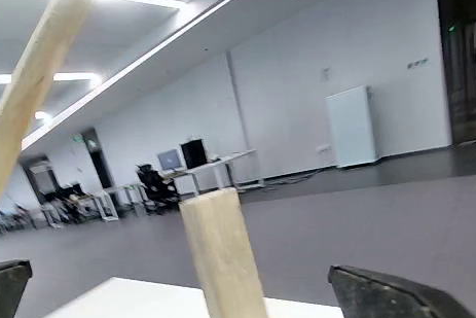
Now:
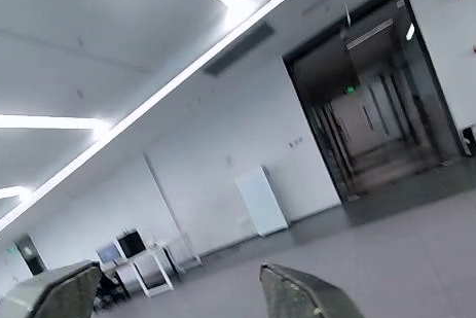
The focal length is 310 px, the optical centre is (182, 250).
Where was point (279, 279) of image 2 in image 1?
on the gripper
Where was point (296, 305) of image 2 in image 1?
on the gripper
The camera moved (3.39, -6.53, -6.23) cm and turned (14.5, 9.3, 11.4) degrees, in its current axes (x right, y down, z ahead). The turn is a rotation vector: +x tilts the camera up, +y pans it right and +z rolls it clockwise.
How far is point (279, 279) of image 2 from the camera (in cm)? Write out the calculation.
In image 1: it moves with the camera, so can't triangulate
Depth: about 8.6 cm
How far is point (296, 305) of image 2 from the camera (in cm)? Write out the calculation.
In image 1: it moves with the camera, so can't triangulate
Depth: about 7.5 cm
